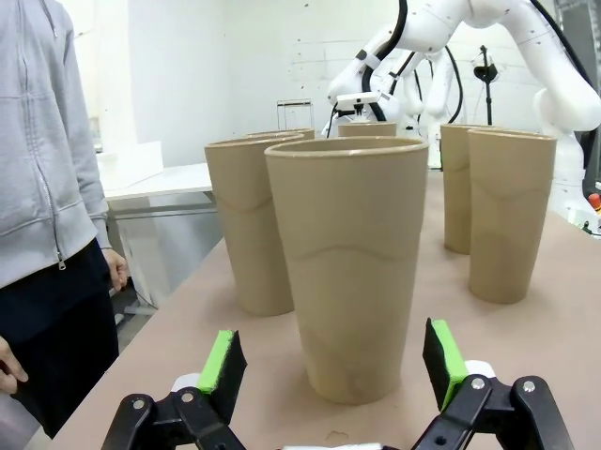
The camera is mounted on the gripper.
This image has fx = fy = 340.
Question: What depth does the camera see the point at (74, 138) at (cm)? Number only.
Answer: 55.0

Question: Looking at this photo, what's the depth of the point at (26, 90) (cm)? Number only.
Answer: 34.8

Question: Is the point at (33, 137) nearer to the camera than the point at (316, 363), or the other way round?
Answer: point at (316, 363)

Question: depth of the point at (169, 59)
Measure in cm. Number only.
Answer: 191.4

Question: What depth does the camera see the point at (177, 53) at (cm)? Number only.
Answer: 202.1

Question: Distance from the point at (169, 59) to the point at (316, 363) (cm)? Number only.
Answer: 227.9

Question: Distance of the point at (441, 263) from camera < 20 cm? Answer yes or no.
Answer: No

